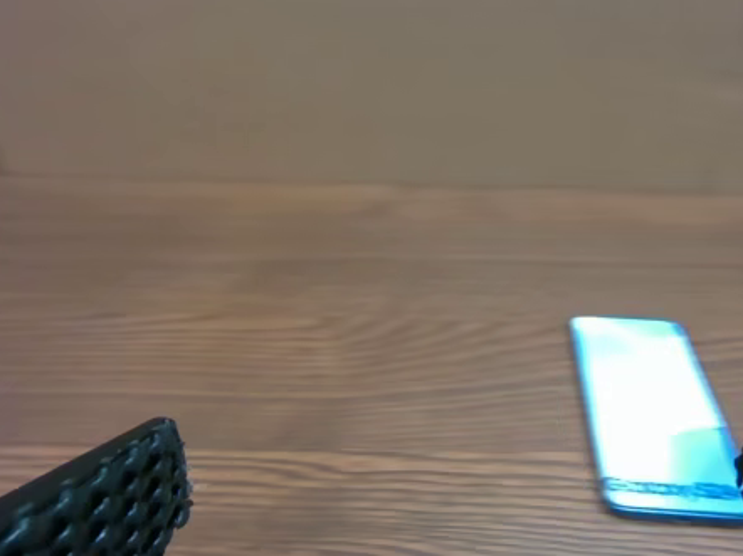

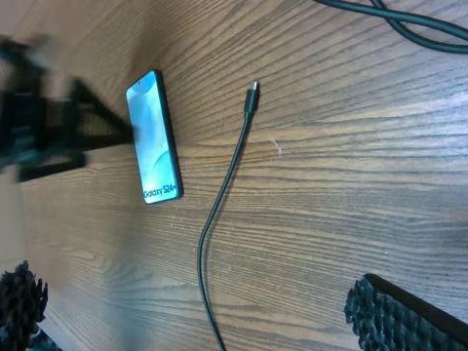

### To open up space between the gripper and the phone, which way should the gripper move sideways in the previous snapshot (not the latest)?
left

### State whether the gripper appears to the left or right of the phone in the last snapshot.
right

